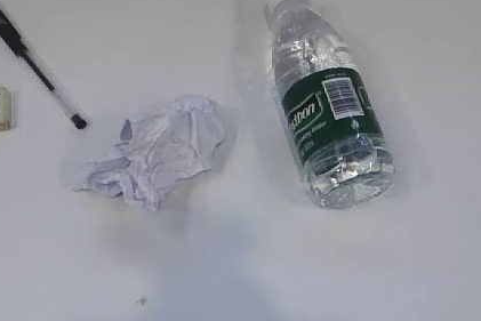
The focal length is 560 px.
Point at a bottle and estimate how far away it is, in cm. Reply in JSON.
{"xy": [345, 157], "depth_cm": 37.2}
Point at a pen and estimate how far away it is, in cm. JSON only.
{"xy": [13, 38], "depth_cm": 44.9}
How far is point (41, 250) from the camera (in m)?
0.402
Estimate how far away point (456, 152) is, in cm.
43.6
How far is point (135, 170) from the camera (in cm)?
37.3
